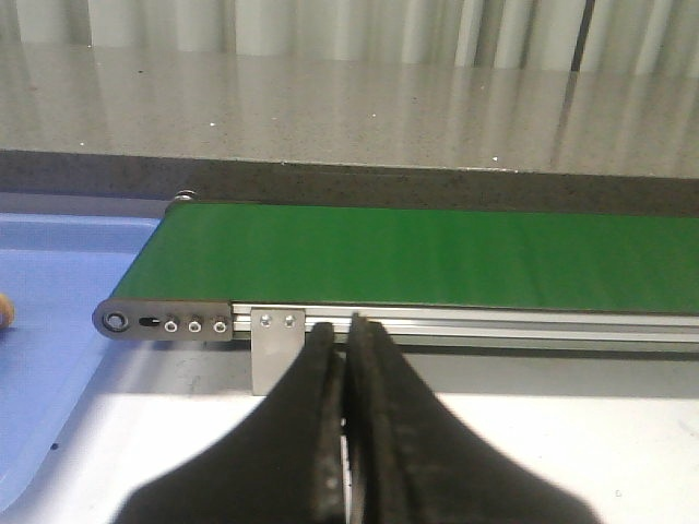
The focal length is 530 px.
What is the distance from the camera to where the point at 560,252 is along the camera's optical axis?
40.6cm

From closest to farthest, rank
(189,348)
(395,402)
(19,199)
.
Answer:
1. (395,402)
2. (189,348)
3. (19,199)

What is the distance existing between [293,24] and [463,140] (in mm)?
618

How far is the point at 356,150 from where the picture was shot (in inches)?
21.10

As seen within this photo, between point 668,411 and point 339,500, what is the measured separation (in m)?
0.376

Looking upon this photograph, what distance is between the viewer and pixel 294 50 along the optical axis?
42.76 inches

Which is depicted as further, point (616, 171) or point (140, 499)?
point (616, 171)

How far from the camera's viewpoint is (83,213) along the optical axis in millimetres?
516

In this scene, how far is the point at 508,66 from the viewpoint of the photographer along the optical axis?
1.110 metres

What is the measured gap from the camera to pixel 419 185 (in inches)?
19.98

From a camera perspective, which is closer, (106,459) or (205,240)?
(106,459)

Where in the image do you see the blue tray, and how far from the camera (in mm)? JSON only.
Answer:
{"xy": [66, 329], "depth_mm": 406}

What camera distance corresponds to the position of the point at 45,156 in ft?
1.597

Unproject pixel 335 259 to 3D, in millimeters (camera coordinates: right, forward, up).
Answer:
(-11, 382, -15)

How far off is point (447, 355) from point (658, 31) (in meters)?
1.003

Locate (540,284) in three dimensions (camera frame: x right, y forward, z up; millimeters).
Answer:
(128, 364, -32)

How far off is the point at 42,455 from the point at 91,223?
27.6 cm

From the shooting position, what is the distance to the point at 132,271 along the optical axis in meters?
0.355
